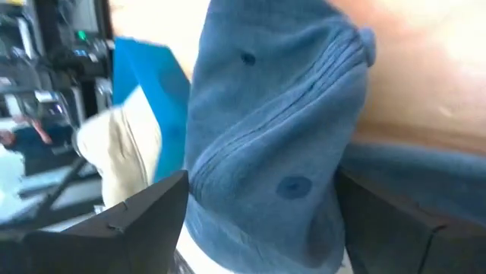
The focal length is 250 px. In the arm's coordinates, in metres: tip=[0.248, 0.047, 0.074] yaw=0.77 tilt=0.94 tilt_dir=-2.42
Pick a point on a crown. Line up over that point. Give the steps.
Crown: at (273, 129)
Where the gripper would land: (264, 181)
Gap right in the picture ≈ 0.002 m
Gap up in the picture ≈ 0.024 m
Picture right, in the arm's axes = (cos(yaw), sin(yaw)) = (cos(0.77), sin(0.77)) = (0.718, 0.696)
Picture up, in the arm's axes = (-sin(yaw), cos(yaw)) = (-0.696, 0.718)
Move = gap right · picture right + gap up · picture up = 0.002 · (0.718, 0.696) + 0.024 · (-0.696, 0.718) = (-0.015, 0.019) m
New position = tip + move = (0.248, 0.047) + (-0.015, 0.019) = (0.233, 0.066) m
Length of the move = √((-0.015)² + 0.019²) = 0.024 m
Lined up already (within 0.02 m)? 0.024 ≥ 0.02, so no
